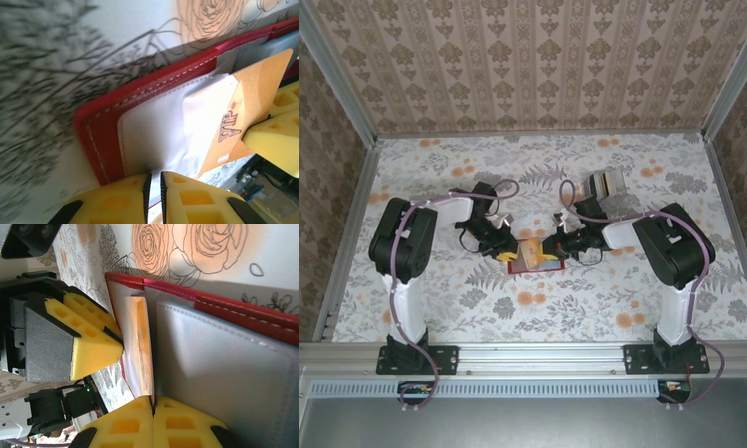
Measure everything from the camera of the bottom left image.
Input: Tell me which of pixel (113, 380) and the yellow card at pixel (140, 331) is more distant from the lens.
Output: Pixel (113, 380) is the more distant one.
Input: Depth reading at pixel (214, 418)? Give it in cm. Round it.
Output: I'd estimate 7 cm.
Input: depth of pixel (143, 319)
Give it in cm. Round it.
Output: Estimated at 9 cm.
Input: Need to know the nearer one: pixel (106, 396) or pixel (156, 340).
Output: Pixel (156, 340) is nearer the lens.
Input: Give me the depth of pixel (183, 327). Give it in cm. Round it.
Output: Depth: 8 cm.
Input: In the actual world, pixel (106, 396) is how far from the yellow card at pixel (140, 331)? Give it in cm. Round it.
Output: Around 28 cm, point to point.
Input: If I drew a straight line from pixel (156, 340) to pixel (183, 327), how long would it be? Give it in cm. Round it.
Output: That's roughly 3 cm.
